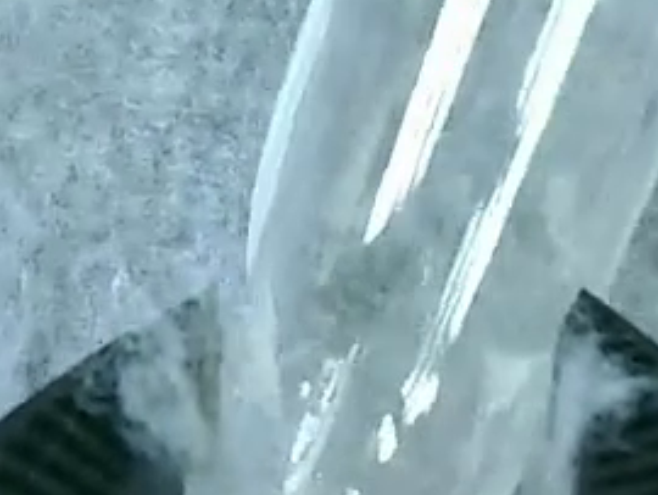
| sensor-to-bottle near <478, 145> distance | 13.3 cm |
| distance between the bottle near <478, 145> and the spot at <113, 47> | 5.5 cm |
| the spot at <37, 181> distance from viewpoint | 16.4 cm |
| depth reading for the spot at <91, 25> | 15.3 cm |
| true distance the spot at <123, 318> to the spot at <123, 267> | 0.9 cm |
